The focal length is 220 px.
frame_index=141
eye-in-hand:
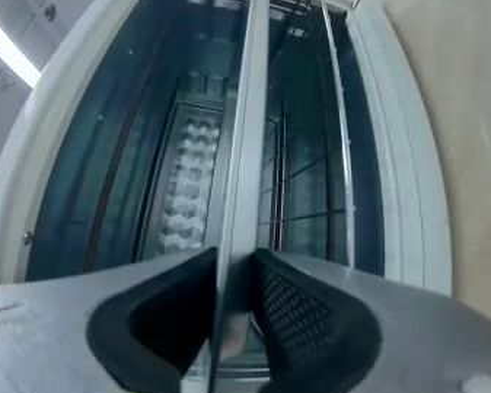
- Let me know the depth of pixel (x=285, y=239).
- 31.3 cm
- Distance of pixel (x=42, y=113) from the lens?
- 9.1 cm
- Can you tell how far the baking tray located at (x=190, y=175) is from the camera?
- 35.6 cm
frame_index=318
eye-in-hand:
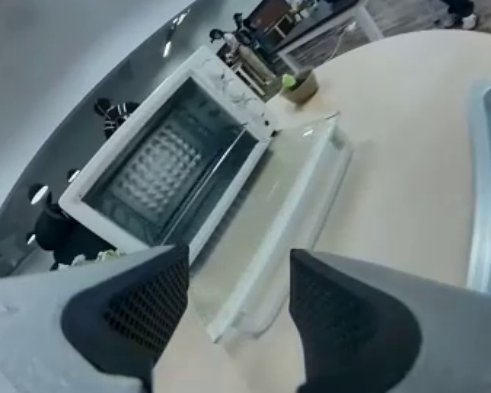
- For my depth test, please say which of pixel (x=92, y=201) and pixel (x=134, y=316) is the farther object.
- Pixel (x=92, y=201)
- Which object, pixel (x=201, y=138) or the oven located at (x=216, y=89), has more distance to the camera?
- Pixel (x=201, y=138)
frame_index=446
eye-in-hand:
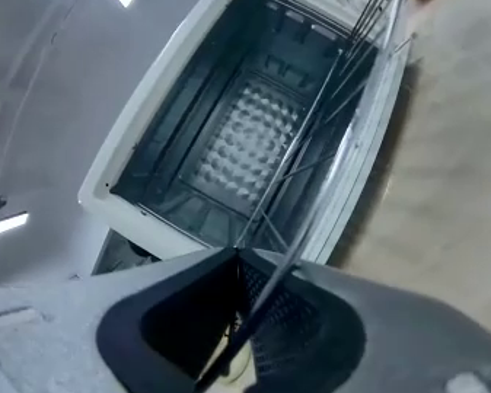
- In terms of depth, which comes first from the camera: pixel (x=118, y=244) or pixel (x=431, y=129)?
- Pixel (x=431, y=129)
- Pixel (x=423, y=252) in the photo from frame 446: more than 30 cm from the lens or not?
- No
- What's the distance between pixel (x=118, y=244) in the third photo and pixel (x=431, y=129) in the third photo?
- 530.7 cm
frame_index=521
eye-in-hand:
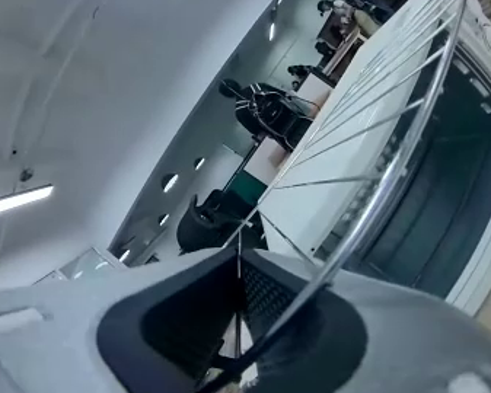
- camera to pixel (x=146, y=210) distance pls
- 484.3 cm
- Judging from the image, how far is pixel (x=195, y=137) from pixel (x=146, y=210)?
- 207.2 cm
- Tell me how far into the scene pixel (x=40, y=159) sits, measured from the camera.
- 267.3 cm
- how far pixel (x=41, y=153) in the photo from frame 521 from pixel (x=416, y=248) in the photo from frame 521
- 418.9 cm
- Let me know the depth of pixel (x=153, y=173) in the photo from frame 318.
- 60.7 cm
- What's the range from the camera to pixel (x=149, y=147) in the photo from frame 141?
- 28.9 cm
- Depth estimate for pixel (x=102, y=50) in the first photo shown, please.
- 11.5 cm
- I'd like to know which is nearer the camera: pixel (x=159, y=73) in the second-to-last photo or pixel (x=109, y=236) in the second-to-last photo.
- Pixel (x=159, y=73) in the second-to-last photo
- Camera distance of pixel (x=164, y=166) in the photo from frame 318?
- 61.8 cm
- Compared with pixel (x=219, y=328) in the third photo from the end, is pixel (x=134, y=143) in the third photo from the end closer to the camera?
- No
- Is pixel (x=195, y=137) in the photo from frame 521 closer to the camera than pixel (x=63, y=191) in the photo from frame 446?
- No
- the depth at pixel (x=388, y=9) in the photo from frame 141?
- 15.0 cm
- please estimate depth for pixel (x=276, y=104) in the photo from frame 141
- 35.4 cm
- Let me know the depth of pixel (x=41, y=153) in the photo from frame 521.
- 263.1 cm
